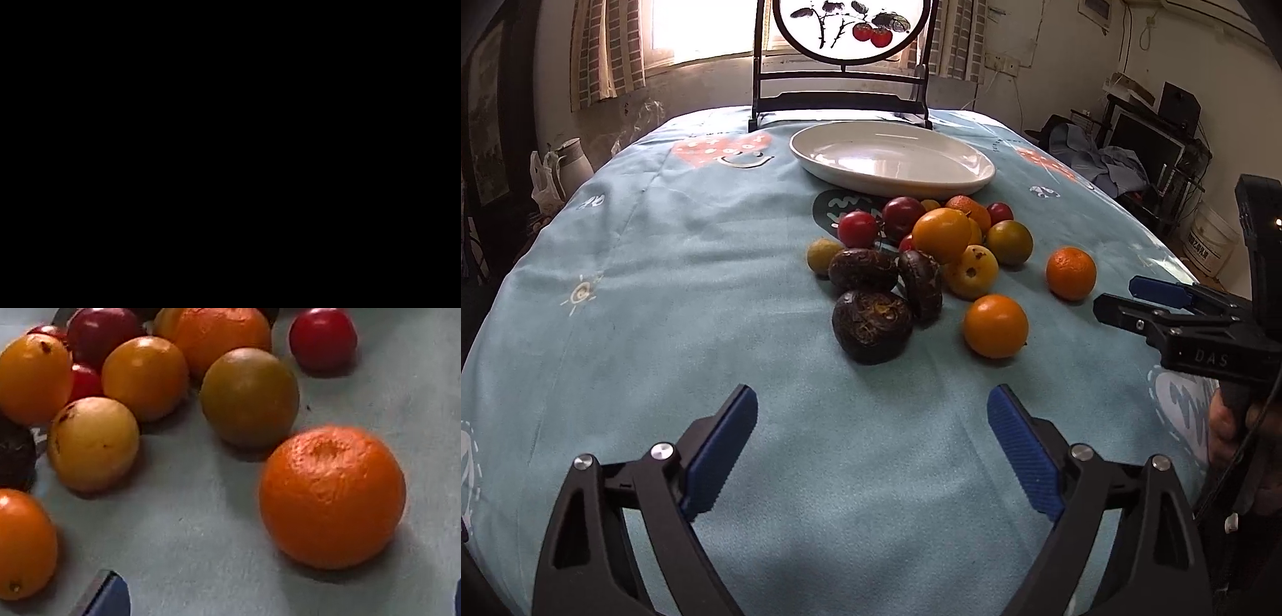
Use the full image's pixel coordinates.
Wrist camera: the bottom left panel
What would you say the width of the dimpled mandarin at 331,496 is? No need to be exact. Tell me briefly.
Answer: Around 0.04 metres, I'd say.
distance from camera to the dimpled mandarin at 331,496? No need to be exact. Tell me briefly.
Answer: Maybe 0.14 metres.
